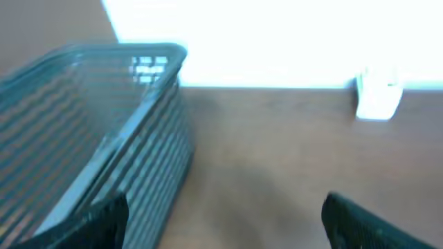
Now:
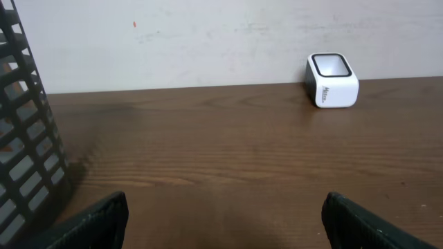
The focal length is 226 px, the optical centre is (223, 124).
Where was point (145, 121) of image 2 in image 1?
[226, 117]
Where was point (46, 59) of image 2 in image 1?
hidden
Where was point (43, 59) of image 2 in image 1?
hidden
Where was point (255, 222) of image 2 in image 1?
[297, 198]
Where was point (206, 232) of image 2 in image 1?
[268, 199]
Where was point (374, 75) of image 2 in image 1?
[425, 85]
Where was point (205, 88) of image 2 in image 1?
[268, 89]
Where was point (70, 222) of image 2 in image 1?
on the gripper
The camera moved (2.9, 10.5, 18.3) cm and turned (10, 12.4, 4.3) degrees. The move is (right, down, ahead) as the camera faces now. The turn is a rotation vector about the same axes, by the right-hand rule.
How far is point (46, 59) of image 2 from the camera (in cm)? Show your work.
Same point in image 1: hidden, so can't triangulate
Depth by eye ≈ 56.5 cm
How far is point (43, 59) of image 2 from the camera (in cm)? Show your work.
Same point in image 1: hidden, so can't triangulate
Depth by eye ≈ 56.5 cm
